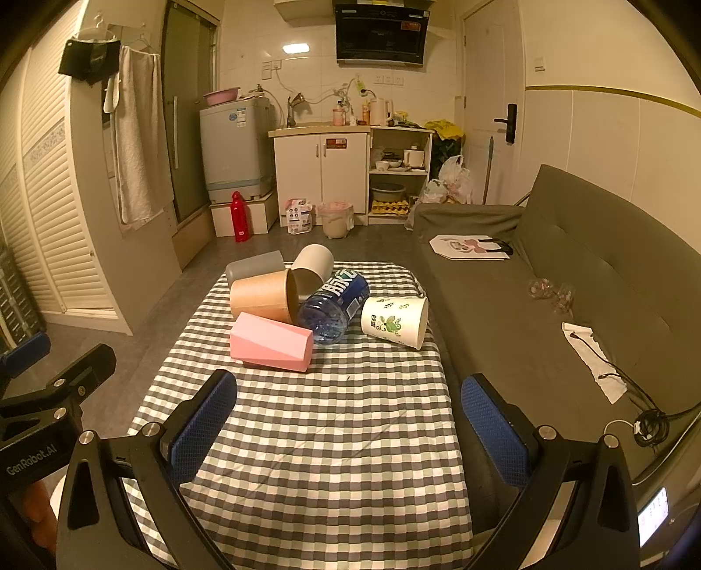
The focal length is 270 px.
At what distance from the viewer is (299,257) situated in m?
0.46

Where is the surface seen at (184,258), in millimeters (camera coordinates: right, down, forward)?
(-1148, -244, 1598)

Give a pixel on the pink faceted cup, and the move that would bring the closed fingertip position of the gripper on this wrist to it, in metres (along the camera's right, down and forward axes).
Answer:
[272,341], offset (-0.094, 0.019, 0.179)

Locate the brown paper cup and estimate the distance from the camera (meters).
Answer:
(263, 295), 0.355 meters

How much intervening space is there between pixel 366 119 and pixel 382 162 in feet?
1.27

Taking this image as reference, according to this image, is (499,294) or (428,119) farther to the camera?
(428,119)

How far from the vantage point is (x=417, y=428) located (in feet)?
0.86

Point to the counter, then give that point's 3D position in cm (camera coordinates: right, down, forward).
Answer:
(307, 439), at (-4.6, 15.3, 25.4)

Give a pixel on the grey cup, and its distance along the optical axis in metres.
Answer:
(254, 262), 0.440 metres

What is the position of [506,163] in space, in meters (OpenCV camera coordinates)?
(0.949, -0.800, 1.313)

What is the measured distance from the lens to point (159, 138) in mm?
1041

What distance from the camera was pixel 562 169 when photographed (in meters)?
0.83

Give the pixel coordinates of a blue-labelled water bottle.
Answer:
(335, 305)

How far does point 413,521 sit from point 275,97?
261.2 cm

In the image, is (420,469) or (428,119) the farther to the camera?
(428,119)

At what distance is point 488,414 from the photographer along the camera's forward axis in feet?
0.27

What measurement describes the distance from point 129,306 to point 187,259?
2.262ft

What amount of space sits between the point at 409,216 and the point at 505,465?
6.893ft

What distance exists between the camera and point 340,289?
1.218ft

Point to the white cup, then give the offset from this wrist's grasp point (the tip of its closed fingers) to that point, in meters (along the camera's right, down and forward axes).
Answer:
(312,263), offset (-0.063, -0.086, 0.305)

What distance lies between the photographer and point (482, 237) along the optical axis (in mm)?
1154

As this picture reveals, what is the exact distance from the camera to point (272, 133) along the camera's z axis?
5.515 feet

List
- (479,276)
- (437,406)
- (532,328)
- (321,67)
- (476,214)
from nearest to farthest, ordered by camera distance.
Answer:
(437,406) → (532,328) → (479,276) → (476,214) → (321,67)
